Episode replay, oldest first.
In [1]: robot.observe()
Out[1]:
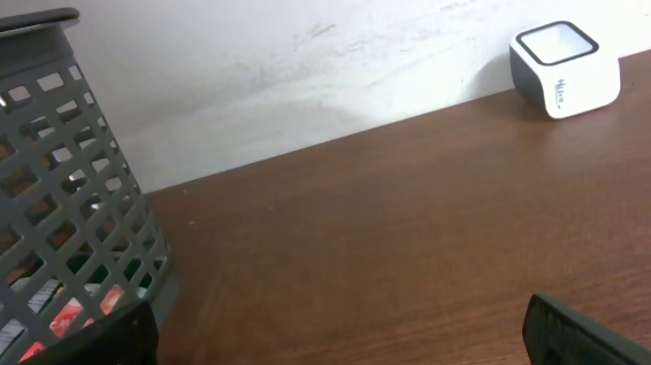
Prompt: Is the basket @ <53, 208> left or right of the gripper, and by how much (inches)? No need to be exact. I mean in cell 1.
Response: 8 inches left

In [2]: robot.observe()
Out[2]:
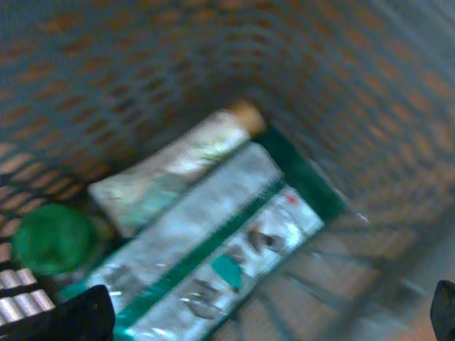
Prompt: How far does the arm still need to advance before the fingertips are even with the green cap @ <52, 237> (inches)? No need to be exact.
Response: 7 inches

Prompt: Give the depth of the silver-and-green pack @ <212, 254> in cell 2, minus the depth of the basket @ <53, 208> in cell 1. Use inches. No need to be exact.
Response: 4 inches

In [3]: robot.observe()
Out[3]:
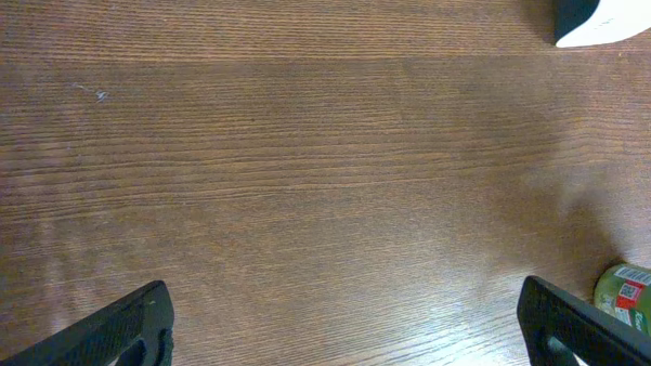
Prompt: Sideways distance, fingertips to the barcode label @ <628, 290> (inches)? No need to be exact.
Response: 10 inches right

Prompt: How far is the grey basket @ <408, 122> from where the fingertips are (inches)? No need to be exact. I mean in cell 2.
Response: 9 inches

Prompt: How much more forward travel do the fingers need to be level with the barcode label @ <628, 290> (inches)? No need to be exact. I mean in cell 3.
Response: 6 inches

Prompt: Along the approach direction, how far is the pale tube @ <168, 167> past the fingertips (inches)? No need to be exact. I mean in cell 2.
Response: 11 inches

